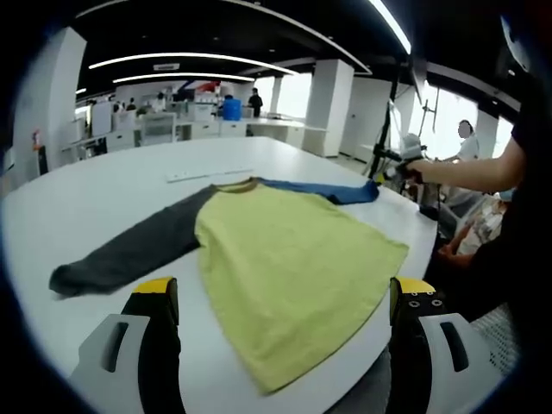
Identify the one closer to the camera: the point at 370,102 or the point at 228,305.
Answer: Should be the point at 228,305.
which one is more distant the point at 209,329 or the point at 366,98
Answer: The point at 366,98, by depth.
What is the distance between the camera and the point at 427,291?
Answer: Its depth is about 72 mm.
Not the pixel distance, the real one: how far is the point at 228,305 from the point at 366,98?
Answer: It's about 5140 mm.
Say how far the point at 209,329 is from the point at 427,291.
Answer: About 201 mm, straight-line.
